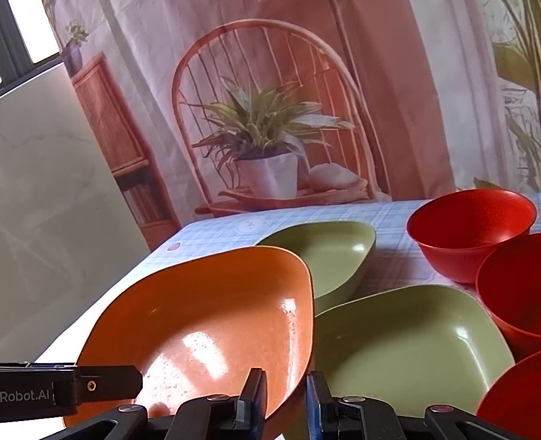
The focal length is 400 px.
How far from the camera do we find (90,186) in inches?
45.58

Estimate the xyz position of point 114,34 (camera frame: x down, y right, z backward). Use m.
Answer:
(-0.426, -0.346, -0.792)

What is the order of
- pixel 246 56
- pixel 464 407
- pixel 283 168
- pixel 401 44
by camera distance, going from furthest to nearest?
pixel 283 168, pixel 246 56, pixel 401 44, pixel 464 407

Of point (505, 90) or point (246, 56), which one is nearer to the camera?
point (505, 90)

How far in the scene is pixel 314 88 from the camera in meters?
0.623

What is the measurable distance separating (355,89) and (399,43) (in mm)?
103

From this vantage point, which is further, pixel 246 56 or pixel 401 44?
pixel 246 56

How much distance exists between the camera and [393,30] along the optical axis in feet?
1.666

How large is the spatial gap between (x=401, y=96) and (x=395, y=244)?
257 millimetres

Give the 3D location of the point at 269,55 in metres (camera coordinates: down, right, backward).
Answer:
(-0.275, -0.004, -0.633)

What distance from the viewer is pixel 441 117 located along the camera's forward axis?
1.764 feet

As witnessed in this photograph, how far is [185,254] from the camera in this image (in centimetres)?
60.7

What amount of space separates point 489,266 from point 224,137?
0.605 metres

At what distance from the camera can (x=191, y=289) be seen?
230mm

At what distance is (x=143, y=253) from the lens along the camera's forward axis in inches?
49.35

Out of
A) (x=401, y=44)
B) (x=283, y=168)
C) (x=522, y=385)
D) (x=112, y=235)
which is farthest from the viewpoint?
(x=112, y=235)

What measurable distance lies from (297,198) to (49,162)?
0.797m

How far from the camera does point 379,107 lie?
22.95 inches

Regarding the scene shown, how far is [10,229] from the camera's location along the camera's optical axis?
1.013m

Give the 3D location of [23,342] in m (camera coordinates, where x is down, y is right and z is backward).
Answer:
(0.347, -0.771, -1.037)

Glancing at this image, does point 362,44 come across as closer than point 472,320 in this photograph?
No

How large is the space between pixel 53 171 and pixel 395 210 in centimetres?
101.1

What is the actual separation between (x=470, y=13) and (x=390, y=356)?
44.9 cm
